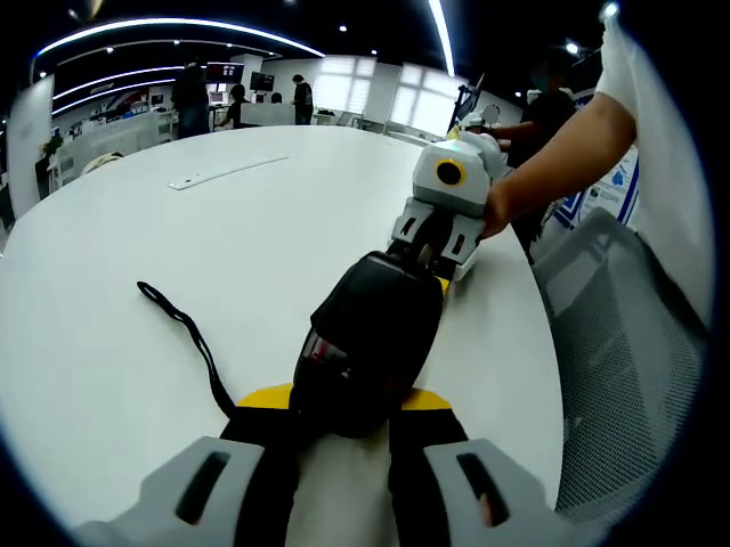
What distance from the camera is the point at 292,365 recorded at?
0.460ft

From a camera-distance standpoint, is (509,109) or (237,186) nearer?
(237,186)

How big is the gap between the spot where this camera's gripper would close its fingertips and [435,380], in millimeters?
66

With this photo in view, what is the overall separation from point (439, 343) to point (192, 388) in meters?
0.181

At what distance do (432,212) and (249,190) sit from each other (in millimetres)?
267

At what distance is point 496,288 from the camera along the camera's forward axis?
0.872 feet

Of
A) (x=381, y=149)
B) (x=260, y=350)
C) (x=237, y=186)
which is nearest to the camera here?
(x=260, y=350)

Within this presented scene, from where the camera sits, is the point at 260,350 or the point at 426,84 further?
the point at 426,84

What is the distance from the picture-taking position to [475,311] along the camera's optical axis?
22.1 centimetres

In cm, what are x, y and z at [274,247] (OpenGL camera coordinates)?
(-8.0, 3.1, -22.8)

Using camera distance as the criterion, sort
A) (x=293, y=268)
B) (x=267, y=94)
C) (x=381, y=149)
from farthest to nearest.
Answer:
(x=267, y=94), (x=381, y=149), (x=293, y=268)

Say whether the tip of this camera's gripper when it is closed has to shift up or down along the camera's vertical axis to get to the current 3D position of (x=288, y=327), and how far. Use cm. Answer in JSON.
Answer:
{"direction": "up", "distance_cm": 2.5}

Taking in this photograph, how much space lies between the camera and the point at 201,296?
0.525 ft

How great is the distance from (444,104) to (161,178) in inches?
224.80

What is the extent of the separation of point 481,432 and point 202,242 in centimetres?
29.7

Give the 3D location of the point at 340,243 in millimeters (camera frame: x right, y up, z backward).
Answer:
(-16, 39, -259)

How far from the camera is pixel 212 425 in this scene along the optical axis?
3.78 inches

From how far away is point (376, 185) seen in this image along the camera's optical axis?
0.464m

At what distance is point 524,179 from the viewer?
237mm

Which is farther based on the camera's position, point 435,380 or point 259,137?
point 259,137

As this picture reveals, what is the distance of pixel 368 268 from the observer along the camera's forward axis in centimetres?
9.0

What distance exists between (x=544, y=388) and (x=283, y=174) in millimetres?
502

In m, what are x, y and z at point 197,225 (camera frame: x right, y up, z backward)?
(-0.182, 0.063, -0.230)

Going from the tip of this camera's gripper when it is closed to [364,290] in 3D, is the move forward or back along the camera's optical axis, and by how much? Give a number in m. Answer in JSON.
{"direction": "back", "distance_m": 0.032}

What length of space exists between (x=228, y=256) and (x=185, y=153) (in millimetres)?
550

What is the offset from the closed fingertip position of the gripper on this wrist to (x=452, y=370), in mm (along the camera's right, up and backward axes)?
(70, -11, -46)

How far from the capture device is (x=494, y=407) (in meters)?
0.139
